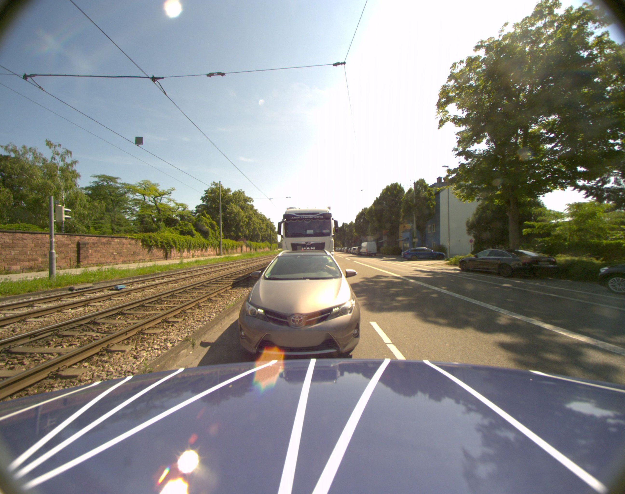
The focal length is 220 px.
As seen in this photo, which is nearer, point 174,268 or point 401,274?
point 401,274

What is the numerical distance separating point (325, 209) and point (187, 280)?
314 inches

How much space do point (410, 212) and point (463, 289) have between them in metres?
25.8

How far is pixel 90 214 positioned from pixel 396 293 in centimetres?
3760

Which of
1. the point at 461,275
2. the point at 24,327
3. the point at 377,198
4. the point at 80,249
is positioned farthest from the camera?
the point at 377,198

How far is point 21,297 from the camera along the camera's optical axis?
21.5 ft

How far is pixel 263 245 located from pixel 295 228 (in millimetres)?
60980

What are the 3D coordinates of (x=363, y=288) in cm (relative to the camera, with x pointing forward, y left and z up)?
(838, -192, -151)

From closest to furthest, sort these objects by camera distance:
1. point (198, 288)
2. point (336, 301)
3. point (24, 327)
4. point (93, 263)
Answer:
point (336, 301)
point (24, 327)
point (198, 288)
point (93, 263)

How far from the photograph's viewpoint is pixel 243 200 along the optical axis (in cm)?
6198

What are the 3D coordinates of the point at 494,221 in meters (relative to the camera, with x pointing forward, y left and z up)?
(18.99, -15.66, 2.43)

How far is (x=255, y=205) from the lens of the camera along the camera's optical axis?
2551 inches

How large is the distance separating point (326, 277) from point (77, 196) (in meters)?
35.1

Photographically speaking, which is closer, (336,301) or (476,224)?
(336,301)

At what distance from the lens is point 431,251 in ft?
82.0

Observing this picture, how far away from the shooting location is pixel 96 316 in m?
5.50

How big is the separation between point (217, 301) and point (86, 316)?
3032mm

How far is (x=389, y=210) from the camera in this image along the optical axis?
39178 mm

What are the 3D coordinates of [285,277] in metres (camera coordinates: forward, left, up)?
(5.01, 0.66, -0.64)

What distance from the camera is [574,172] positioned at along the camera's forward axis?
39.4ft

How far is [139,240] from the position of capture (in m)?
18.0

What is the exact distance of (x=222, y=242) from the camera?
3439 cm

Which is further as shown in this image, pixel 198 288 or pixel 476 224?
pixel 476 224
